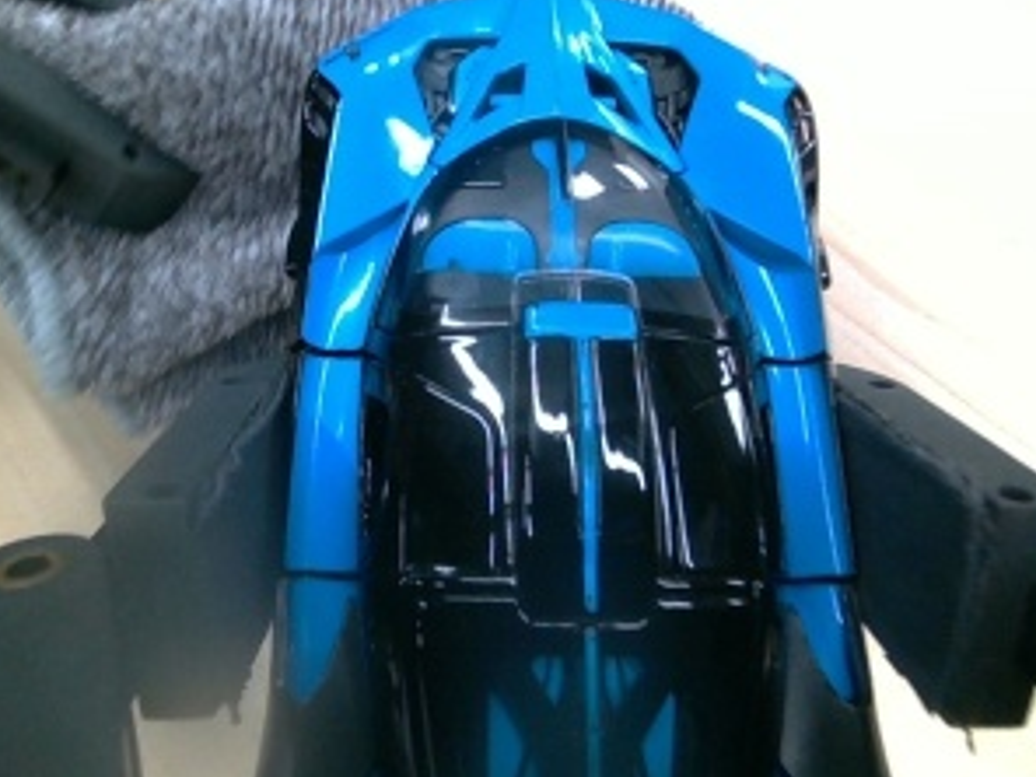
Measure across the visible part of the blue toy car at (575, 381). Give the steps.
Real span ≈ 5.4 cm
Opposite edges: (299, 381), (827, 381)
Apparent span = 827 - 299 = 528 px
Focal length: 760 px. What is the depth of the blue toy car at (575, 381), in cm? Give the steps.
Depth = focal length · real span / apparent span = 760 · 5.4 / 528 = 7.8 cm
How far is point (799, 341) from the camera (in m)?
0.078
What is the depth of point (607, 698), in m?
0.072
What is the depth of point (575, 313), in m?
0.076
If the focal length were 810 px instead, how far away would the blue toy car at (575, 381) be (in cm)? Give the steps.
Depth = focal length · real span / apparent span = 810 · 5.4 / 528 = 8.3 cm
